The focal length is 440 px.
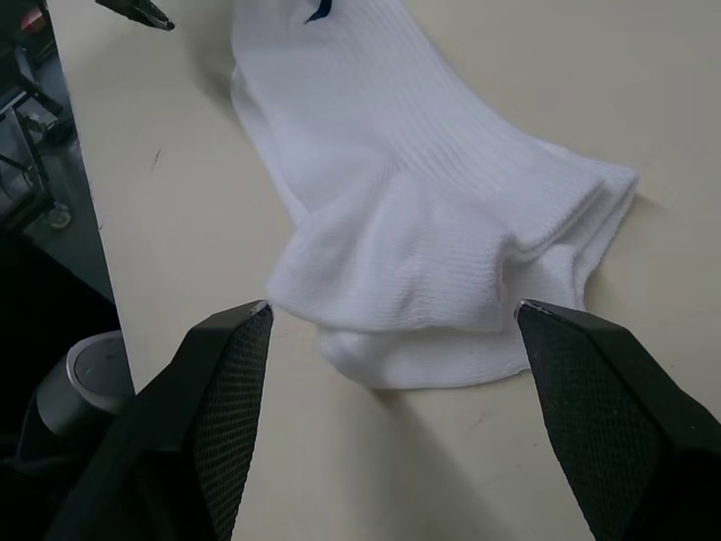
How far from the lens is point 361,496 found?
0.386 feet

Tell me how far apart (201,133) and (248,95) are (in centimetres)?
3.2

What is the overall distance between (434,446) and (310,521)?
0.131ft

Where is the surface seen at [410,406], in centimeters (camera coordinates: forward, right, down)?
(12.3, 1.4, 3.9)

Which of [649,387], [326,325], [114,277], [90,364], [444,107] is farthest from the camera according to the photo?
[90,364]

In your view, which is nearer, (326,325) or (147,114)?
(326,325)

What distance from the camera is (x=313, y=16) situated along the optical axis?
0.226 m

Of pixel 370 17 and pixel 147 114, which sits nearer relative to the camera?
pixel 370 17

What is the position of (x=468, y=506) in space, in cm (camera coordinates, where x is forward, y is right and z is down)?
(10.7, 2.6, 5.9)

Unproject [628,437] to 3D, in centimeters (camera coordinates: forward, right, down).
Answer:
(6.4, 3.9, 2.5)

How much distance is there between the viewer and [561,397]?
8.5 cm

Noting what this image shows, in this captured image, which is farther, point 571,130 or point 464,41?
point 464,41

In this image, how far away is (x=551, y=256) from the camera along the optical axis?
121mm

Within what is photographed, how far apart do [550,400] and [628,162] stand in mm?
82

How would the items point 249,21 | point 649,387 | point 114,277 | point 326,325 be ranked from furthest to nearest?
point 249,21 > point 114,277 > point 326,325 > point 649,387

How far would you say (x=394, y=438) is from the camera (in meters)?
0.121

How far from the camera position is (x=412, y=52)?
0.620 feet

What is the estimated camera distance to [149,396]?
6.3 cm

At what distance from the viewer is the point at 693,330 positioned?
0.106 metres

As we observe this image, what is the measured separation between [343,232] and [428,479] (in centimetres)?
7.1

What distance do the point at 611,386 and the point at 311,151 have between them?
0.144m

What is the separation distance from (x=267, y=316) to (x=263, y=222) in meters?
0.081

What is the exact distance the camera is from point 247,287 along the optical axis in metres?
0.166
